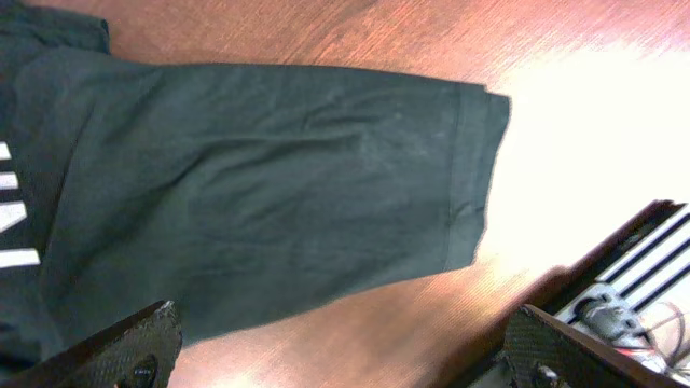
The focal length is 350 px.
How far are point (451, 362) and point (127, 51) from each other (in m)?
0.440

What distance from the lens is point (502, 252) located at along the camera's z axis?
1.115ft

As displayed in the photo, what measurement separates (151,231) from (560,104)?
407mm

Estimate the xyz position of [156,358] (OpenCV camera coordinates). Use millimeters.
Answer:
(-45, 40, 84)

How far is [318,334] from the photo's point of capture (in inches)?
14.10

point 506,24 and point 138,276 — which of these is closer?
point 506,24

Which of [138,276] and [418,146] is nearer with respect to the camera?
[418,146]

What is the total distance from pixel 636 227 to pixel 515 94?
17.6 cm

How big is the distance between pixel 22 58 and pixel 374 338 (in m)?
0.425

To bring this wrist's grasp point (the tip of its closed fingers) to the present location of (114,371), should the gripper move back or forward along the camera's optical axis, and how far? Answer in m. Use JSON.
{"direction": "back", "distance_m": 0.025}

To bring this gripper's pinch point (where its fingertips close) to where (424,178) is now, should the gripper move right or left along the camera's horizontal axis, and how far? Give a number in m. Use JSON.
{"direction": "right", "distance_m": 0.077}

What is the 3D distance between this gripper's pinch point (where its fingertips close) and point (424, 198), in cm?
24.9

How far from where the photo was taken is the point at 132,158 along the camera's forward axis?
33.8 cm

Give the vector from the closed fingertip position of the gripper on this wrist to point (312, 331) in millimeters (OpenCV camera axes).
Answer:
(-30, 107, 263)

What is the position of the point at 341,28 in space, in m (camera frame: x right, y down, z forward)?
(-0.001, -0.148, 0.313)

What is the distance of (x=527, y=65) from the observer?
1.027ft

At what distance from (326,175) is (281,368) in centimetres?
20.9

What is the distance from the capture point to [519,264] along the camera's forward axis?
34.1 cm

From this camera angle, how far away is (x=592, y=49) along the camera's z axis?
0.309m

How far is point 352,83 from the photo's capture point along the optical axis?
1.043ft

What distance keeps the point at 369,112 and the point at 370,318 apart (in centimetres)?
20.4

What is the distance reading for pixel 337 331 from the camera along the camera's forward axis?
0.357m

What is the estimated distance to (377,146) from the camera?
325mm

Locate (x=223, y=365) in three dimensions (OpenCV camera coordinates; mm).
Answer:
(-125, 183, 367)

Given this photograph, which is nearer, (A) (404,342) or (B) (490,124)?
(B) (490,124)
